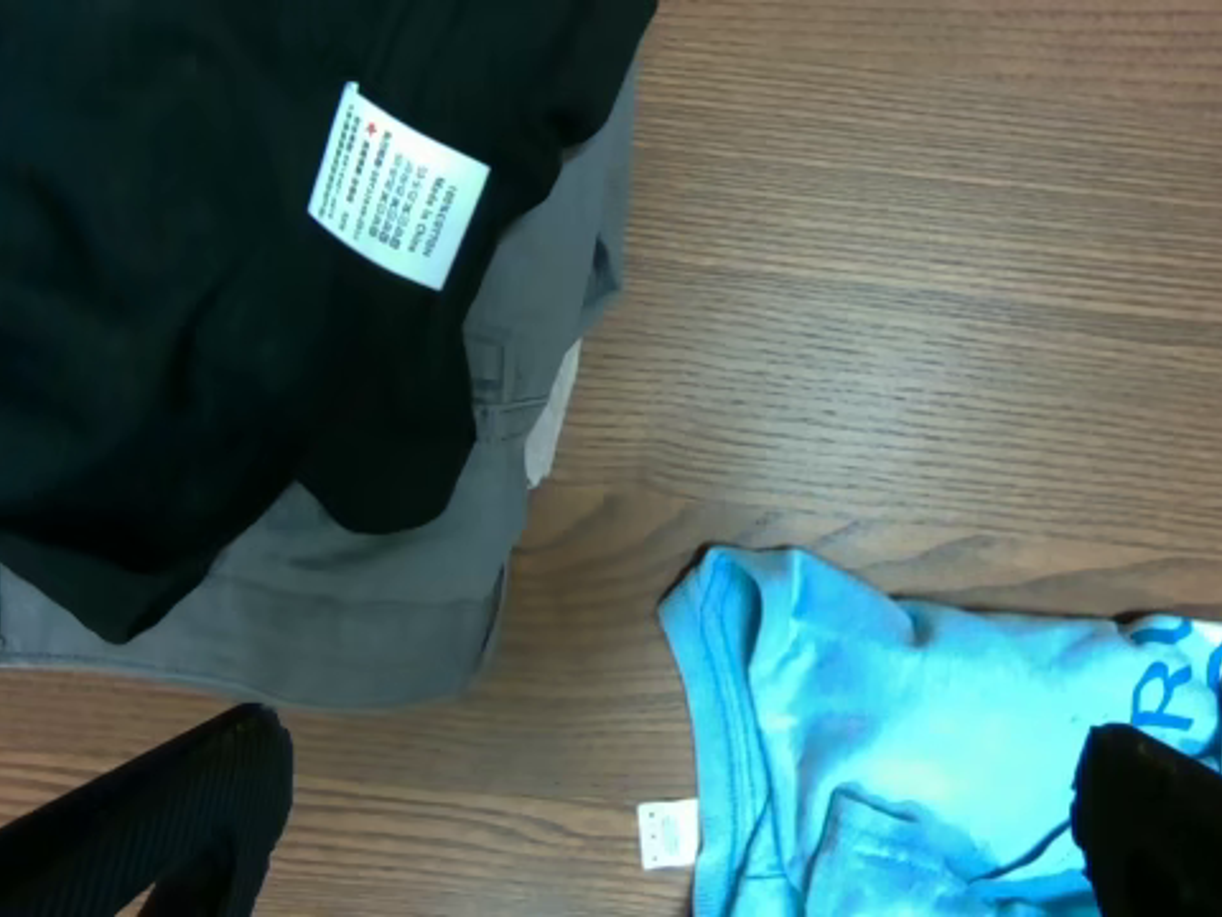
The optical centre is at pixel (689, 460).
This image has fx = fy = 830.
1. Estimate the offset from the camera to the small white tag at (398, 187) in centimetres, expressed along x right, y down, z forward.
[-5.3, -5.0, 15.0]
